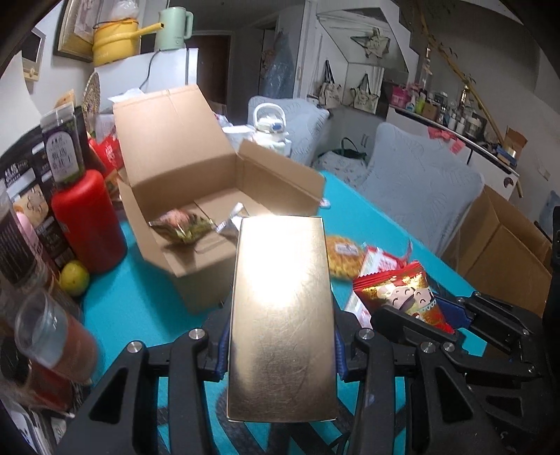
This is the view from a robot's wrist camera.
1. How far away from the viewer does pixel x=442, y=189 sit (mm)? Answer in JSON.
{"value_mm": 536}
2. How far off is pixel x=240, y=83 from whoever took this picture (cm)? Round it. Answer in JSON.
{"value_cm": 277}
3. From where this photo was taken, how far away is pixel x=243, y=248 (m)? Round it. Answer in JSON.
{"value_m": 0.10}
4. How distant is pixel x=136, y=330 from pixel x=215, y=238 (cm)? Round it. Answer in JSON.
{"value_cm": 20}
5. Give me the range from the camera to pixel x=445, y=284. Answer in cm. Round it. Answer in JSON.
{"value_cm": 31}
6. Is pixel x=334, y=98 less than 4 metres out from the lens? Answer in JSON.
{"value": true}
